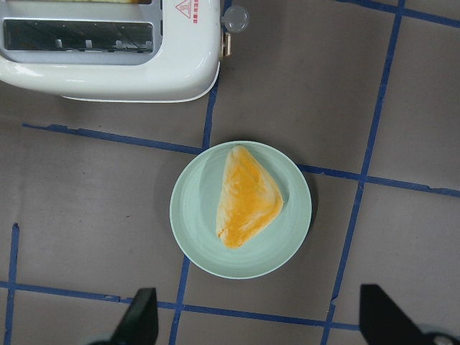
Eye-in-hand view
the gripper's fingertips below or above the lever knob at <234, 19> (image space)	below
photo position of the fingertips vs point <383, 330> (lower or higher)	higher
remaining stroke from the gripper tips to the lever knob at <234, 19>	0.164 meters
